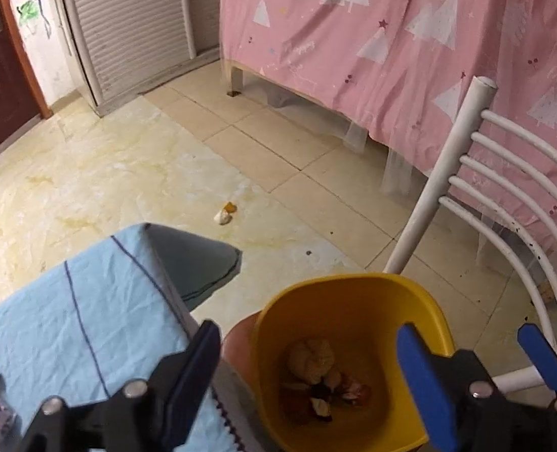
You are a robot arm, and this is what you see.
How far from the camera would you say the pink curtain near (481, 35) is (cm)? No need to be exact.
67 cm

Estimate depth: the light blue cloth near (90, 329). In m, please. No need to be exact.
0.21 m

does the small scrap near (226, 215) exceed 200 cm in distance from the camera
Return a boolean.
false

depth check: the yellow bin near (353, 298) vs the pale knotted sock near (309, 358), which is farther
the pale knotted sock

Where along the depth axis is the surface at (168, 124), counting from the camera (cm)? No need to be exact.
162 cm

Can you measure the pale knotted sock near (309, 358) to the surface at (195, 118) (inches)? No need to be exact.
60 in

